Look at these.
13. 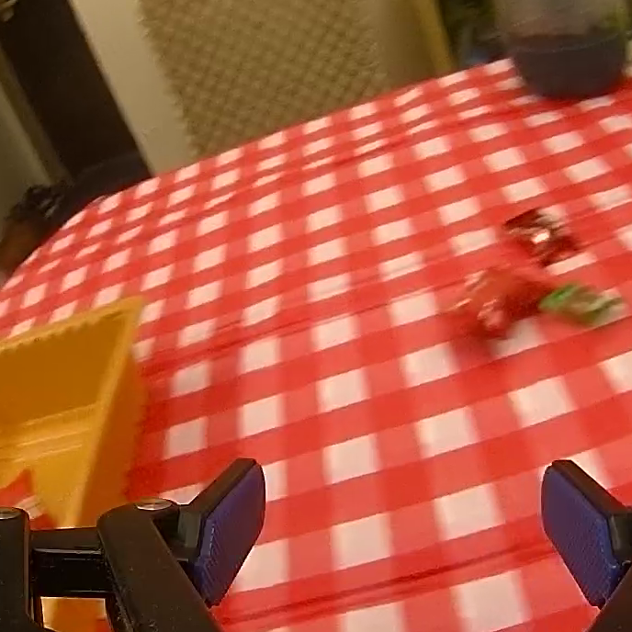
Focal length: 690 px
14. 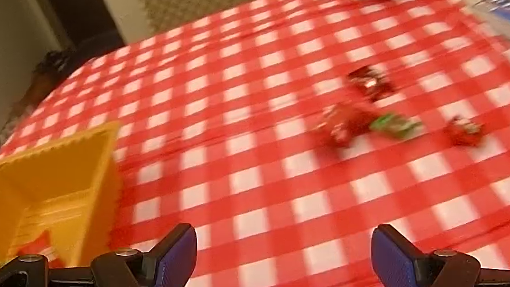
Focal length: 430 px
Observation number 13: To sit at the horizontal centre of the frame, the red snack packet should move left.
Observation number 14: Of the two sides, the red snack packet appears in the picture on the right.
